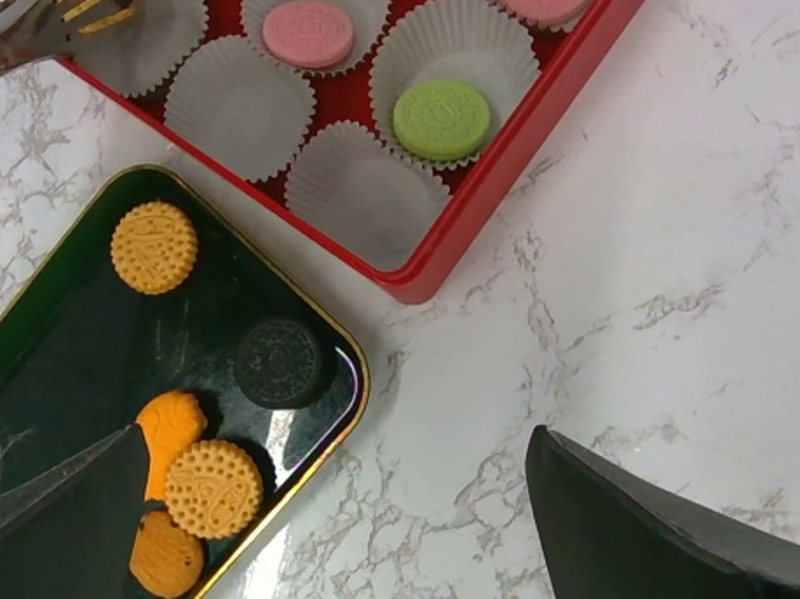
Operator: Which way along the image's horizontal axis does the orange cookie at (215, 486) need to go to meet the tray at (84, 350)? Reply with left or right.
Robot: left
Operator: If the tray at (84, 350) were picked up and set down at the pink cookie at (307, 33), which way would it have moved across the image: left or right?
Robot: right
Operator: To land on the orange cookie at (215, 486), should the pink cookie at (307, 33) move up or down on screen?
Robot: down
